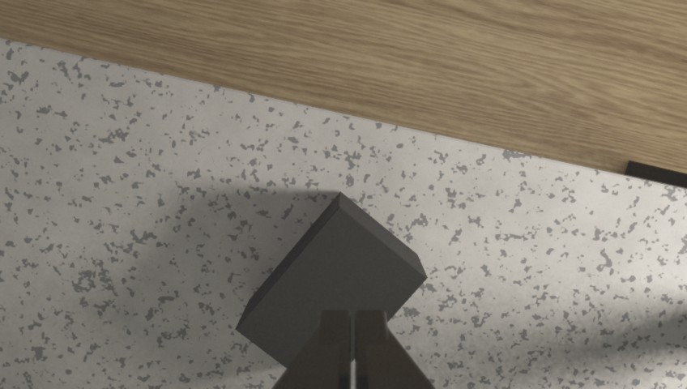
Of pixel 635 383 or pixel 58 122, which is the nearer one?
pixel 58 122

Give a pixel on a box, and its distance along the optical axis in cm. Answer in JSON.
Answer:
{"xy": [330, 279], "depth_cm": 44.3}

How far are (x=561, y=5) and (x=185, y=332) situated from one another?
3.468ft

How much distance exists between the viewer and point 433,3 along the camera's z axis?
1181mm

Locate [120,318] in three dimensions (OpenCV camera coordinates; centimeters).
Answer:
(-21.5, 11.9, 52.2)

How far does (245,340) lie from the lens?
52.6cm

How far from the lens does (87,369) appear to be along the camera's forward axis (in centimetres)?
53.2

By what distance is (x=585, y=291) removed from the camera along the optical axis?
51.4 cm

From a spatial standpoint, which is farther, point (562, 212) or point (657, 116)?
point (657, 116)

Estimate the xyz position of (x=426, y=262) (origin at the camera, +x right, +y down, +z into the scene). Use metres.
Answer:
(0.078, 0.064, 0.510)

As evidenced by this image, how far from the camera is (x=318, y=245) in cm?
43.8

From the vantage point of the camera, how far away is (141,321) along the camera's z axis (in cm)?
52.3

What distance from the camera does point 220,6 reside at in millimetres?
1185

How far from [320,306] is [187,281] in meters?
0.146

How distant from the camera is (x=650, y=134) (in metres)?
1.229

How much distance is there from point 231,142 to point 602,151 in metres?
1.018

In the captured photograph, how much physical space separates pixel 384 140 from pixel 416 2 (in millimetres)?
793

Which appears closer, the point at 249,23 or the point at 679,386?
the point at 679,386
